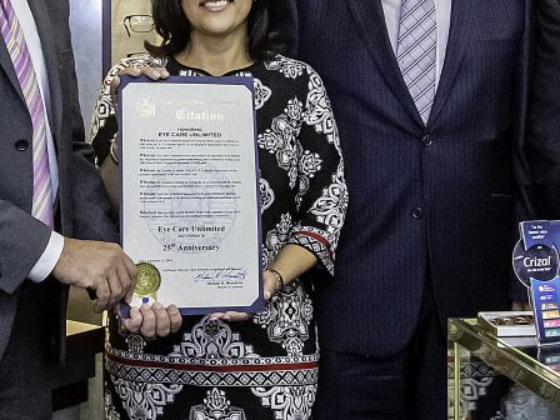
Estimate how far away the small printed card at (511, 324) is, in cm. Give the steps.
Opposite edges: (480, 324), (535, 323)
Real span ~ 9.3 cm
Span in pixels = sqrt((535 - 480)**2 + (324 - 323)**2) = 55 px
Focal length ~ 1130 px
Distance = focal length * real span / span in pixels = 1130 * 9.3 / 55 = 191.1 cm
